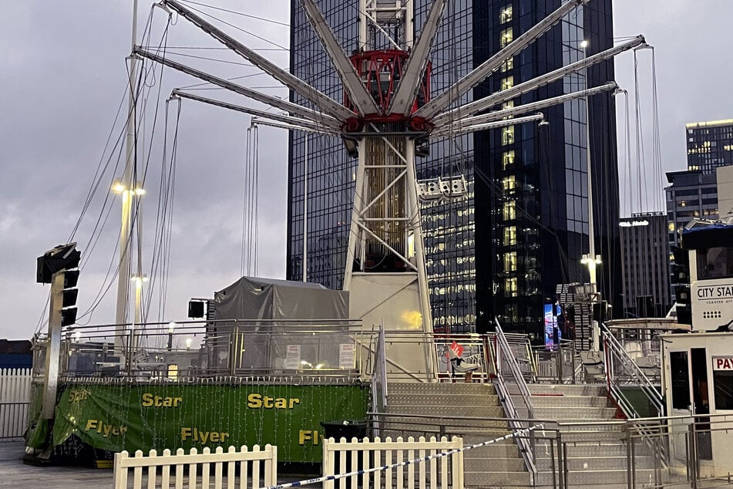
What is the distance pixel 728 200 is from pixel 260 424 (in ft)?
40.5

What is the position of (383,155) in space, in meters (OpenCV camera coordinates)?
(0.54, -2.85, 26.20)

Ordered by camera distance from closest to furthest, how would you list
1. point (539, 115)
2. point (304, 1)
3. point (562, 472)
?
1. point (562, 472)
2. point (304, 1)
3. point (539, 115)

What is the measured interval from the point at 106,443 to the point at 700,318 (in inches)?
521

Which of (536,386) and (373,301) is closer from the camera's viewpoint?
(536,386)

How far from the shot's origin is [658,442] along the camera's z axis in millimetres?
12820

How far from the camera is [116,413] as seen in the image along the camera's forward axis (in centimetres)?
1886

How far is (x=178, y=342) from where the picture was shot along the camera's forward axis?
60.9 ft

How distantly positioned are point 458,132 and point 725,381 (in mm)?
14183

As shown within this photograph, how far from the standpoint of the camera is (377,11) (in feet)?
93.1

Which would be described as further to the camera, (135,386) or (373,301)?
(373,301)

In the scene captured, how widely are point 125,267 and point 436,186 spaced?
2092cm

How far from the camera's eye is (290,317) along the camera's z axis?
20.3m

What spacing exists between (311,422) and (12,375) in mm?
14708

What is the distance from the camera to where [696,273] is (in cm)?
1662

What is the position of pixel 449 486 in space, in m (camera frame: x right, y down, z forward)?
(1.36, 3.93, 13.30)

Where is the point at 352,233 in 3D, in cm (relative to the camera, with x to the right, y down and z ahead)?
(-43, -35, 2552)

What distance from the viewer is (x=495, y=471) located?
14023 millimetres

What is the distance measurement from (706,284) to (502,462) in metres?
5.80

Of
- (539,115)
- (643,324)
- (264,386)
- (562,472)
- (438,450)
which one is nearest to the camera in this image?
(438,450)

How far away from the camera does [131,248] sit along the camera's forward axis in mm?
28344

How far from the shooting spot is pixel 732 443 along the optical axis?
13.7 metres

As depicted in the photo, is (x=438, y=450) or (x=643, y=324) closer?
(x=438, y=450)
